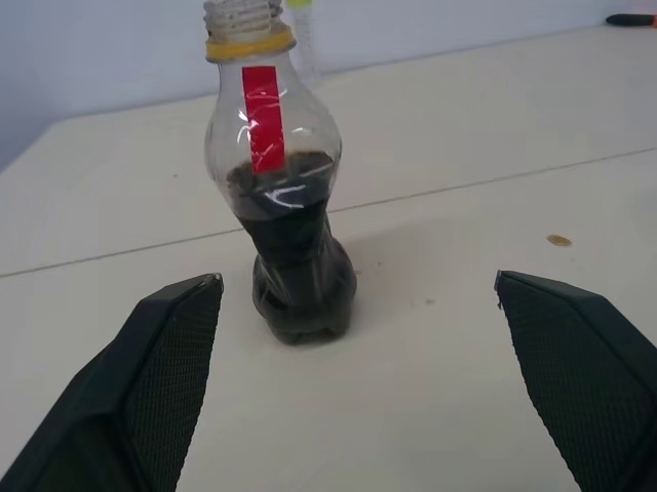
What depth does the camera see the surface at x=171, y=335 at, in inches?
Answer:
About 2.8 in.
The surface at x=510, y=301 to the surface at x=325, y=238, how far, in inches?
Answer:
It's about 4.0 in.
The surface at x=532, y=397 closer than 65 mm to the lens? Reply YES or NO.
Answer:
NO
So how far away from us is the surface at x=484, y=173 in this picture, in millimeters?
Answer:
Roughly 321 mm.
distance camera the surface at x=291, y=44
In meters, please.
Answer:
It's about 0.150 m away.
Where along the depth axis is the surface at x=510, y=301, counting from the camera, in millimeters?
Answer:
Its depth is about 95 mm.
